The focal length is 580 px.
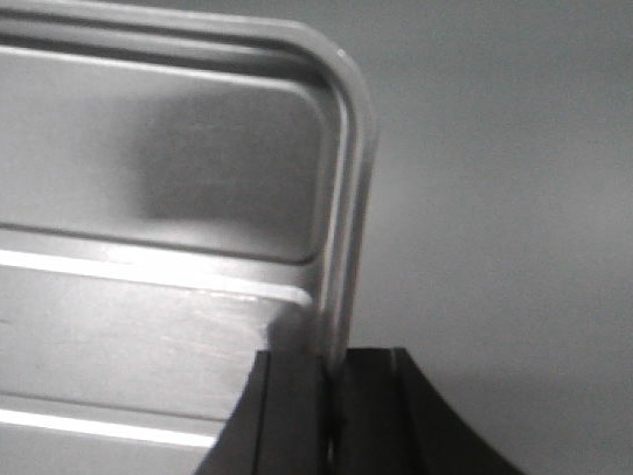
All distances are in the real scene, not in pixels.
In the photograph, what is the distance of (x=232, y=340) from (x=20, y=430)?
6.1 cm

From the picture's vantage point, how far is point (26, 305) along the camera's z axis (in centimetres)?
13.6

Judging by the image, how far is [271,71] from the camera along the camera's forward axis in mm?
112

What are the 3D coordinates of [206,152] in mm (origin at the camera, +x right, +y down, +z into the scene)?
(-23, -17, 118)

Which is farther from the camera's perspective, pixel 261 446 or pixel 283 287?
pixel 283 287

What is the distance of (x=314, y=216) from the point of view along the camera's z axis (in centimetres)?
12.3

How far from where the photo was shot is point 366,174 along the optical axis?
11.0cm

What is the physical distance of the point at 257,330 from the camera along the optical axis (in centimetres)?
13.1

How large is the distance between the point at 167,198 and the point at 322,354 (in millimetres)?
47

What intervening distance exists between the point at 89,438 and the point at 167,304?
0.04 metres

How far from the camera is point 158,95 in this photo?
11.7cm

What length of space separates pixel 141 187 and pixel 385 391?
67 mm

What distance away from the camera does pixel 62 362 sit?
0.14m

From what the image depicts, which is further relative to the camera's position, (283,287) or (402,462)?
(283,287)

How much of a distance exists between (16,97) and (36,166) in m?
0.01

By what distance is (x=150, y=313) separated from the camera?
0.13 m

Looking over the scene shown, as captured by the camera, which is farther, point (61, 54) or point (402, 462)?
point (61, 54)

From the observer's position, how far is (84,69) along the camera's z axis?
11.8 centimetres

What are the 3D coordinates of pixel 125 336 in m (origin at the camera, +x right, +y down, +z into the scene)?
(-0.044, 0.023, 0.136)

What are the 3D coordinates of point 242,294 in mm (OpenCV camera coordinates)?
(-17, 13, 129)

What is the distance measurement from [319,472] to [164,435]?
75 mm
